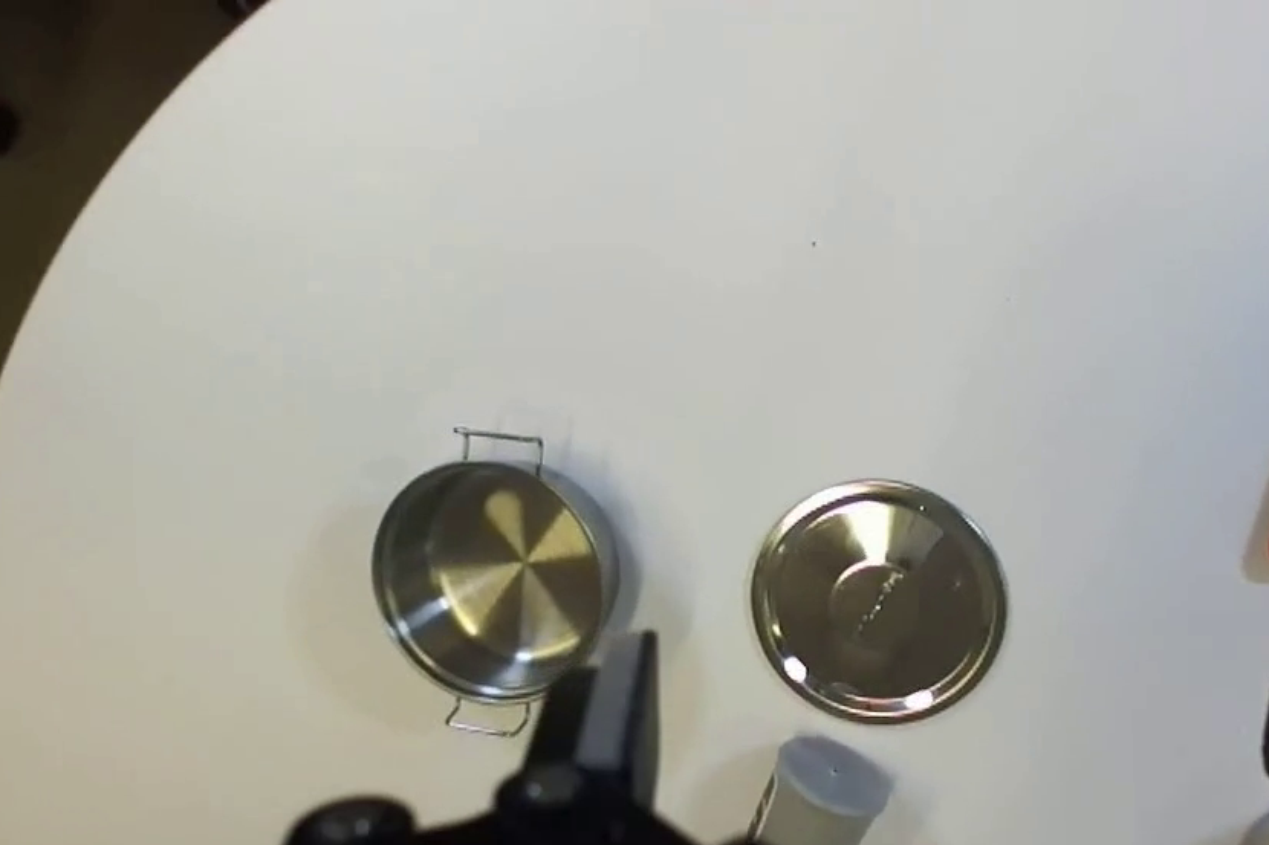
(1) Which way, left or right, should the lid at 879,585 be dragged across the image to reach the small pot at 493,540?
Solution: Left.
(2) From what you can see, is the lid too wide to fit between fingers opened to 0.07 m?
Solution: Yes.
